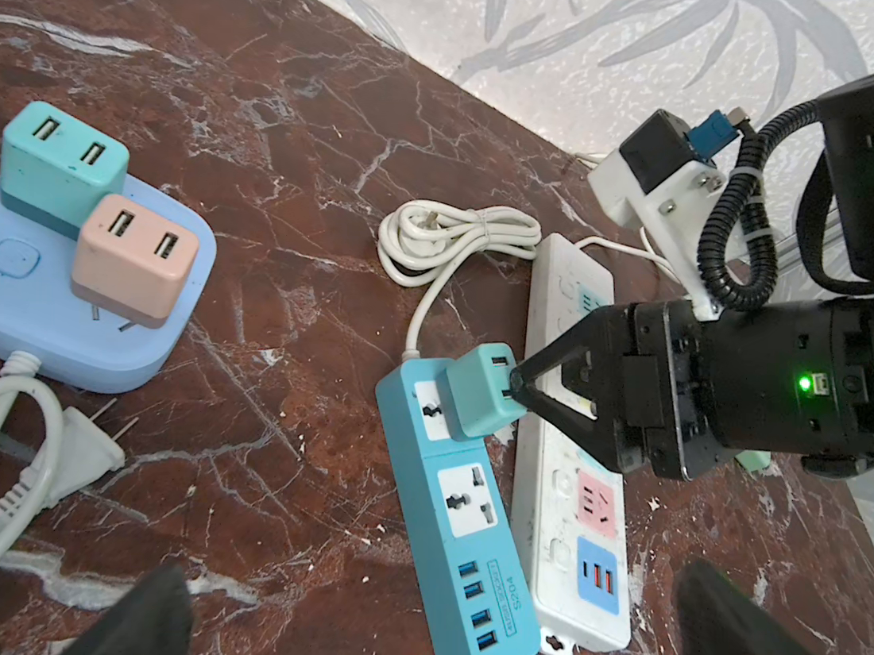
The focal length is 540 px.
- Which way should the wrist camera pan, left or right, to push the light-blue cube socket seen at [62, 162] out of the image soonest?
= right
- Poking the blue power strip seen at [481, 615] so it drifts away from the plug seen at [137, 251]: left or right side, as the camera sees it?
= left
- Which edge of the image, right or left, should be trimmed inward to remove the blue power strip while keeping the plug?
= right
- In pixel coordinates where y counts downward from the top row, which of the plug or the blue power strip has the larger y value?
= the blue power strip
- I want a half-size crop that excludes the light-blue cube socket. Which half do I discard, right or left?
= left
